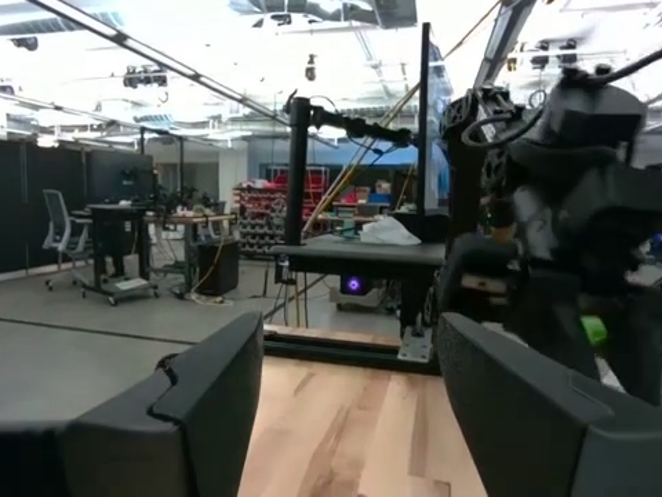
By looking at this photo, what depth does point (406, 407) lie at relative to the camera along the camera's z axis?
0.594 m

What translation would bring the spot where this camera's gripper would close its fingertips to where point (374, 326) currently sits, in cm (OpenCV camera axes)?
(30.5, 54.7, 315.2)

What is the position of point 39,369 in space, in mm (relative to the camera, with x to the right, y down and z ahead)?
(-1659, 686, 2438)

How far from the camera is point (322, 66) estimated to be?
467.8 centimetres

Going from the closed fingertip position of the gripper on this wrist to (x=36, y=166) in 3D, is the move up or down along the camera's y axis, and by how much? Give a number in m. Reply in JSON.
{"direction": "up", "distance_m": 0.808}

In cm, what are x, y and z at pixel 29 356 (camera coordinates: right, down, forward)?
(-183.3, 65.8, 260.5)

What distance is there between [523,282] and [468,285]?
3.6 centimetres

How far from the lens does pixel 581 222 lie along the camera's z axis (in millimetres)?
302

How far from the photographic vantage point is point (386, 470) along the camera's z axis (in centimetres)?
45.9

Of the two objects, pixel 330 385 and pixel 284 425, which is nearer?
pixel 284 425

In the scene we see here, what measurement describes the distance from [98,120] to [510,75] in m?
4.457

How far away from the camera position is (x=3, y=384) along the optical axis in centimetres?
225.3

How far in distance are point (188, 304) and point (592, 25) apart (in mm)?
4477

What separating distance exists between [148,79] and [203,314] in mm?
2909

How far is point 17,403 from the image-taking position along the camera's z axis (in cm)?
205.4

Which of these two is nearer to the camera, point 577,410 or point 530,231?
point 577,410

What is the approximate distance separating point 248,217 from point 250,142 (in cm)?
130.1

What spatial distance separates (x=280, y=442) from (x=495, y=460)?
46.7 cm

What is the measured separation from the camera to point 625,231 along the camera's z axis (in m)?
0.291

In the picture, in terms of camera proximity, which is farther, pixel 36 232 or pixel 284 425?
pixel 36 232

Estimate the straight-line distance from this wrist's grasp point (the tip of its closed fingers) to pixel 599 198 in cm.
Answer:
25.0

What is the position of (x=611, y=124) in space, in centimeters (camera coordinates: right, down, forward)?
(19.1, -8.4, 31.2)

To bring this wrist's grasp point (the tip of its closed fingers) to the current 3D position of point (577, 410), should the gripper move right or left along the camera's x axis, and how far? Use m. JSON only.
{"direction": "right", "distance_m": 0.029}

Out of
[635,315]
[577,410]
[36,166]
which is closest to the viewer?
[577,410]

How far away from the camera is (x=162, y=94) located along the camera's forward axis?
4.934m

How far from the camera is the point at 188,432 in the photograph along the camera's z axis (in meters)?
0.059

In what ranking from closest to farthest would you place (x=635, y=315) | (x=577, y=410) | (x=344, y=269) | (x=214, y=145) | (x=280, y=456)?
(x=577, y=410)
(x=635, y=315)
(x=280, y=456)
(x=344, y=269)
(x=214, y=145)
